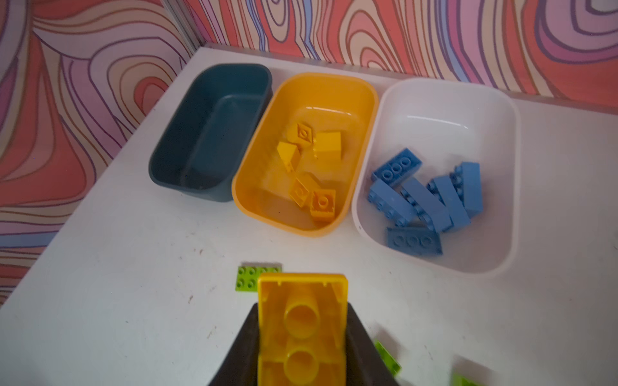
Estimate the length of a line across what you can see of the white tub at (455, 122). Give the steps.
True size ≈ 23.9 cm
Edge pixels: (429, 265), (452, 82)
Size in pixels = √((452 − 429)² + (265 − 82)²) = 184 px
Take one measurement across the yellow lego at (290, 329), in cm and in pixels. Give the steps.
True size ≈ 3.0 cm
Edge pixels: (259, 329), (345, 329)
Size in pixels = 345 − 259 = 86 px
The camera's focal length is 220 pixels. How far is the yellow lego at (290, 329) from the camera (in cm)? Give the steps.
Depth = focal length × true size / size in pixels = 220 × 3.0 / 86 = 7.7 cm
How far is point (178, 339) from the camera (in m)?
0.30
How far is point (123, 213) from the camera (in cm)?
40.5
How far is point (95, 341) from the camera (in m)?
0.32
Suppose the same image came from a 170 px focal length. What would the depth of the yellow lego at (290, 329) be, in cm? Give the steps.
Depth = focal length × true size / size in pixels = 170 × 3.0 / 86 = 5.9 cm
